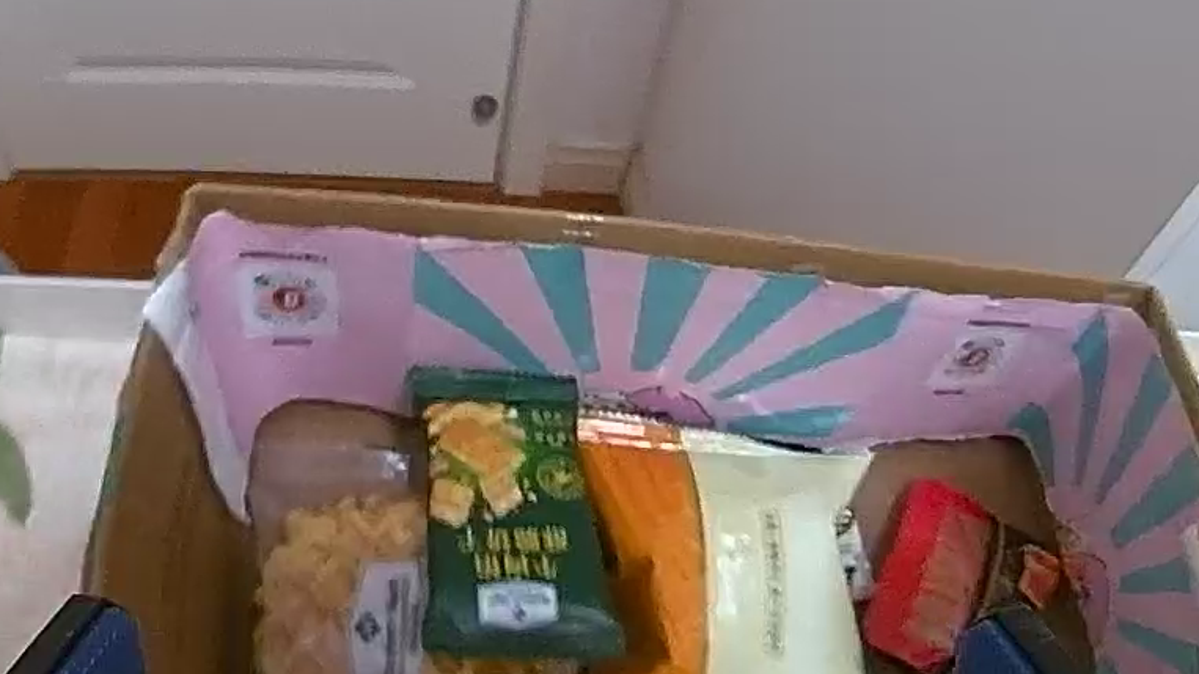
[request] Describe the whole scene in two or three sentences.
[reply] A cardboard box with a pink and teal sunburst pattern on its inner walls holds several packaged items, including a dark green packet, a clear bag of yellowish pieces, an orange and cream bag and a red item. Two dark blue gripper tips show at the bottom edge of the view. Behind the box are a white door, a pale wall and a strip of reddish-brown wooden floor.
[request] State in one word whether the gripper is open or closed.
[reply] Open
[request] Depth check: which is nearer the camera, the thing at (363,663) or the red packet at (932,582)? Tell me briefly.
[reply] I'd say the thing at (363,663).
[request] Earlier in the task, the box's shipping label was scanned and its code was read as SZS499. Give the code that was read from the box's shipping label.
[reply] SZS499
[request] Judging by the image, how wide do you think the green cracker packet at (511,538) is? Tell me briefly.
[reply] Roughly 4.7 cm.
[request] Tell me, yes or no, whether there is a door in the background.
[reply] Yes, there is a white door in the background.
